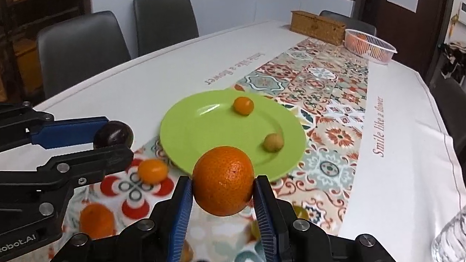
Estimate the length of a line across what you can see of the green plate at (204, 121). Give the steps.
Real span ≈ 21.9 cm
Edge pixels: (160, 127), (305, 139)
Apparent span = √((305 - 160)² + (139 - 127)²) = 145 px
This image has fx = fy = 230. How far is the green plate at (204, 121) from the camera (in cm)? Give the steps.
Depth = focal length × real span / apparent span = 230 × 21.9 / 145 = 34.7 cm
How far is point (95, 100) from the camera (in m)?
0.422
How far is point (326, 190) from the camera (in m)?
0.276
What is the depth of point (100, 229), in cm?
18.9
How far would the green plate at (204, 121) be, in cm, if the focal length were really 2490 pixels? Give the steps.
Depth = focal length × real span / apparent span = 2490 × 21.9 / 145 = 376.1 cm
